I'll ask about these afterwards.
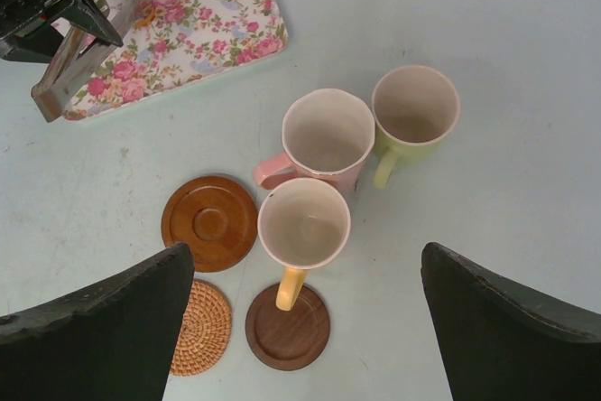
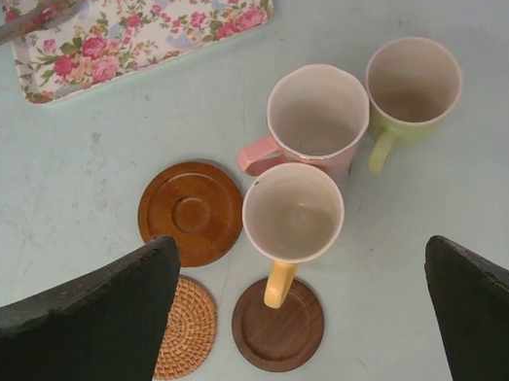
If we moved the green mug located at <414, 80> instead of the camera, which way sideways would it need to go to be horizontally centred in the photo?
Left.
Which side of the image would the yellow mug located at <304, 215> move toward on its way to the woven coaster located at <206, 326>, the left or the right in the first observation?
Left.
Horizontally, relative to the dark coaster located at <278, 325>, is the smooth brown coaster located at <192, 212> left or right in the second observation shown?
Left.
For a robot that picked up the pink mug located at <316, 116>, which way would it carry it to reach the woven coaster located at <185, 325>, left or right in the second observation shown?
Left.
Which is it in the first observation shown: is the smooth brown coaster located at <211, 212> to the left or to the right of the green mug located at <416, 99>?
Left.
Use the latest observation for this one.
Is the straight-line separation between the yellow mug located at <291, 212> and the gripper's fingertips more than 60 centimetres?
No.
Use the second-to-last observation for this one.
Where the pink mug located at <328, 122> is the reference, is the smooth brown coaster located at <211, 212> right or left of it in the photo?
Left.
